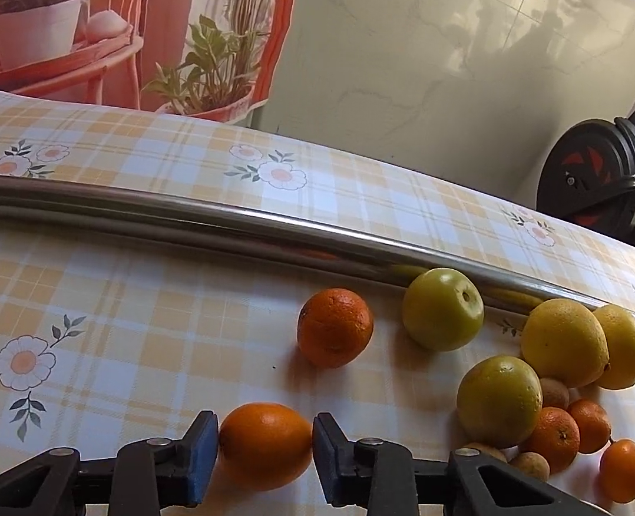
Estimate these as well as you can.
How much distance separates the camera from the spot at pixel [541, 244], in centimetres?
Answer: 40.2 centimetres
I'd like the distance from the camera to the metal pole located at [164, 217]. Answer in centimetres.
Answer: 23.9 centimetres
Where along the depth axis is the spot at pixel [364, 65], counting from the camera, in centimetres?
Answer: 124.2 centimetres
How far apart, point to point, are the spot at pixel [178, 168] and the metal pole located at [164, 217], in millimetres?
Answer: 88 millimetres
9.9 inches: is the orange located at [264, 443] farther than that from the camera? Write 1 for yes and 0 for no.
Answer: 0
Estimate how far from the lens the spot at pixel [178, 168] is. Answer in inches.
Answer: 12.3 inches
